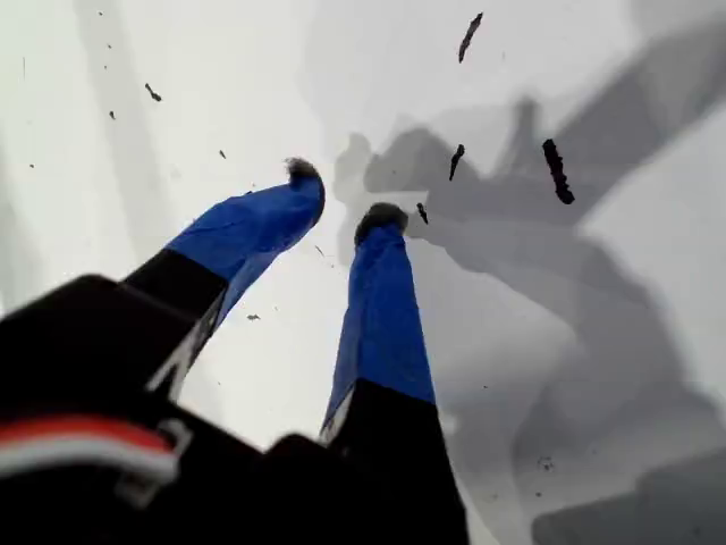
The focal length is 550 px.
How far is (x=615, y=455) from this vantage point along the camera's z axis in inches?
6.28

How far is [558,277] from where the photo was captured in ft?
0.499

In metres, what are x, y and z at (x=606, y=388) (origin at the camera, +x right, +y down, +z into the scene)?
(0.068, 0.032, 0.155)

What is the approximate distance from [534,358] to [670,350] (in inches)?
1.43

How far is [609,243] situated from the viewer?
141 mm

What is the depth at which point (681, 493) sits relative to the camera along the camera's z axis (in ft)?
0.496

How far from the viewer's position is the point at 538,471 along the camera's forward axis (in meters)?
0.178

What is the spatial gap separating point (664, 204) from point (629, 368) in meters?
0.045

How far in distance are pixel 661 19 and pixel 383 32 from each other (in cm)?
6.9

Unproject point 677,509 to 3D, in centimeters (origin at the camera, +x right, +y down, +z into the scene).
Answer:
(8.7, 6.5, 15.3)

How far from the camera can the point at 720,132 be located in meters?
0.119

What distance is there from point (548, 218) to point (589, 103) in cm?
3.0

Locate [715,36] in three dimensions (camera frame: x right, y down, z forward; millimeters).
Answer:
(72, -48, 114)

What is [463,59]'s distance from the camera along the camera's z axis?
147mm

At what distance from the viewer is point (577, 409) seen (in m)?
0.162

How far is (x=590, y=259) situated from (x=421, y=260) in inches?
1.99

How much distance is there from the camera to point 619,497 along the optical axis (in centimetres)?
16.3

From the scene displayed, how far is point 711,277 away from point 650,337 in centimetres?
2.1
